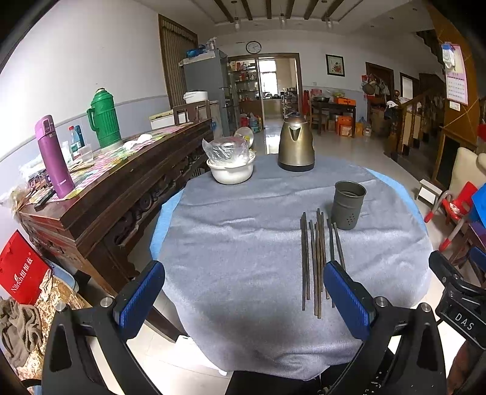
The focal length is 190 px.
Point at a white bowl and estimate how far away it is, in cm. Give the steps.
Position in the image: (227, 176)
Edges: (211, 172), (253, 169)
Apparent span = sqrt((253 - 211)^2 + (172 - 169)^2) = 42 px
True span ≈ 15.1 cm
Distance from the camera = focal length * true span / apparent span = 190 * 15.1 / 42 = 68.3 cm
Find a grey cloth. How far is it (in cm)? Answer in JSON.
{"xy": [230, 255], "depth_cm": 39.7}
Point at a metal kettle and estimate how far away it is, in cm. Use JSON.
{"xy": [296, 150], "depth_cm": 66.6}
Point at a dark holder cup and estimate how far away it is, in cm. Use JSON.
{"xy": [348, 211], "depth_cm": 38.3}
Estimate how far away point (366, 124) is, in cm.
345.8
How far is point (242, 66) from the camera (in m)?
3.59
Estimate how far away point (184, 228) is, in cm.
48.5
